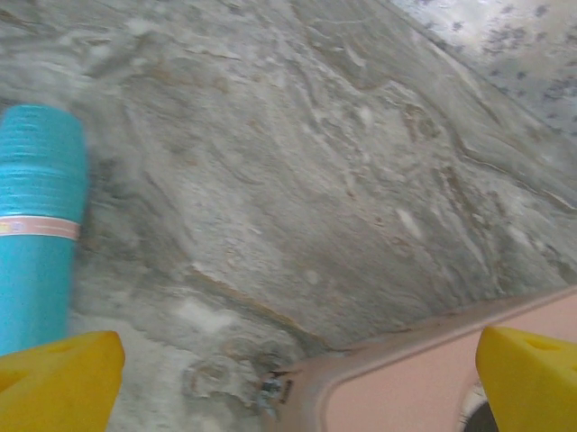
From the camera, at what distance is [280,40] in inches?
12.81

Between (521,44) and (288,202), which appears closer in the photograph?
(288,202)

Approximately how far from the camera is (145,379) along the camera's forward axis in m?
0.198

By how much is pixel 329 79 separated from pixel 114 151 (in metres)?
0.204

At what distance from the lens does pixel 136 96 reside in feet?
0.818

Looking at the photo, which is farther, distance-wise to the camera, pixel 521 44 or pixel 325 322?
pixel 521 44

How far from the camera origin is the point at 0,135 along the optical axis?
0.171 m

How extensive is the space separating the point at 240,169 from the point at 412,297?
6.93 inches

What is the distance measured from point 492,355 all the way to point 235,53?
29.0cm

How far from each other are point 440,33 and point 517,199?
230 mm

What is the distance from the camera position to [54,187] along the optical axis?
175mm

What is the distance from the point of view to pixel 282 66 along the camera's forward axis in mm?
316

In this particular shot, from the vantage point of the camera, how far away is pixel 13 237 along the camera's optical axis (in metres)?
0.162

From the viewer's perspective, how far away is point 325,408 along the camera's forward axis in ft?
0.497

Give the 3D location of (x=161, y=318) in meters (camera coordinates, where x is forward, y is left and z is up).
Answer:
(0.212, 0.079, -0.061)

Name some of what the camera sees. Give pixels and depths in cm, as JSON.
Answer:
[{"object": "ribbed teal tube", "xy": [36, 234], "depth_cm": 16.6}]

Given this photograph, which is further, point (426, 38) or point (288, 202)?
point (426, 38)

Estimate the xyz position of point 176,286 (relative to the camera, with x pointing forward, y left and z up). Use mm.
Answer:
(221, 73, -44)
